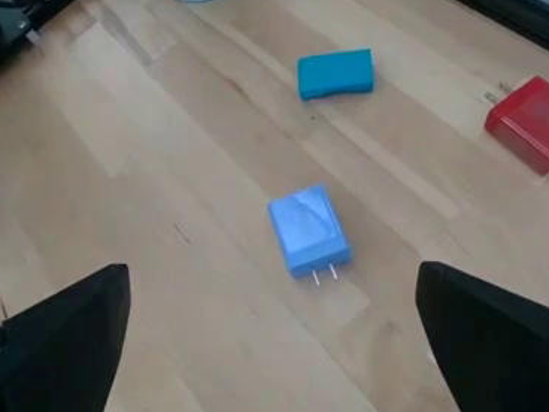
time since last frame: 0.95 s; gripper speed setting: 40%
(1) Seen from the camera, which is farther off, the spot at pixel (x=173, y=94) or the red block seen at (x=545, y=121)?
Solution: The spot at pixel (x=173, y=94).
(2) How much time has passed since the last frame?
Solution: It has been 0.95 s since the last frame.
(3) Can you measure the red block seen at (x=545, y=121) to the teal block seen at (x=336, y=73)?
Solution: About 6.3 inches.
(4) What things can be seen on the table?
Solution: Blue plug adapter, teal block, red plug adapter, dark objects at the edges
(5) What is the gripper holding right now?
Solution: Nothing
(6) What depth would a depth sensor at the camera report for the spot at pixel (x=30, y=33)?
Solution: About 20.9 inches.
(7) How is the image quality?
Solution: Evenly lit but slightly blurry
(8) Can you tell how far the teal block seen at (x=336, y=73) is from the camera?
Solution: About 16.4 inches.
